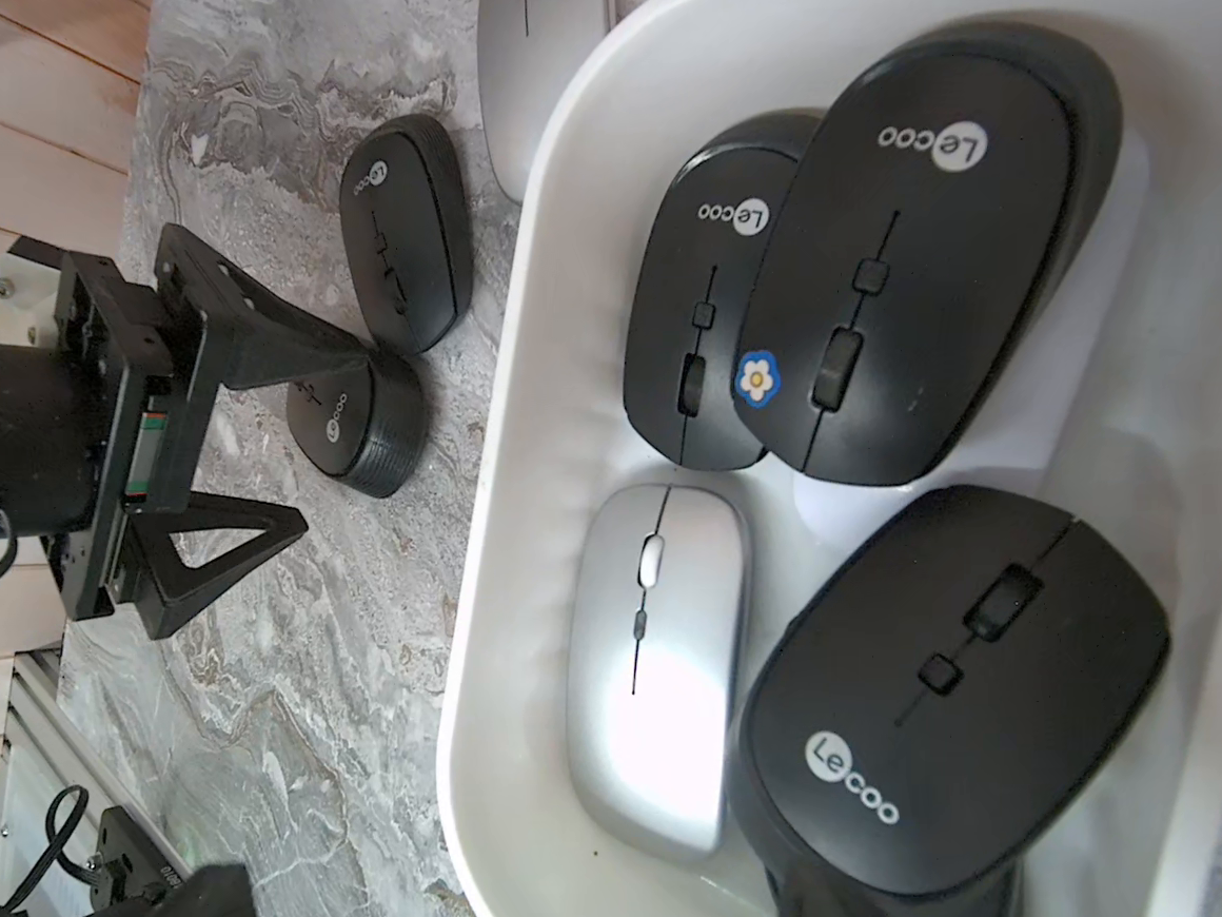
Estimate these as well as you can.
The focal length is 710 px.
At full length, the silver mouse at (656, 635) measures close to 108 millimetres.
